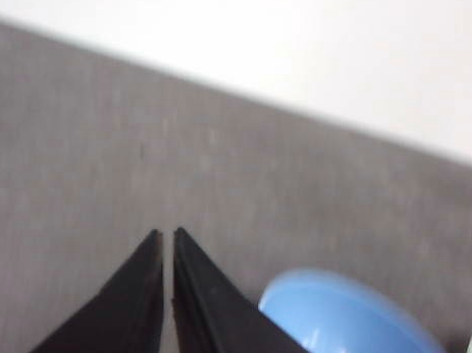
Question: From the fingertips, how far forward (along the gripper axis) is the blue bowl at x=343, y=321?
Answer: About 15.5 cm.

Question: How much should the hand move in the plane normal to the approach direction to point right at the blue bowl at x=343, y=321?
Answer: Right by 12.2 cm and down by 17.0 cm.

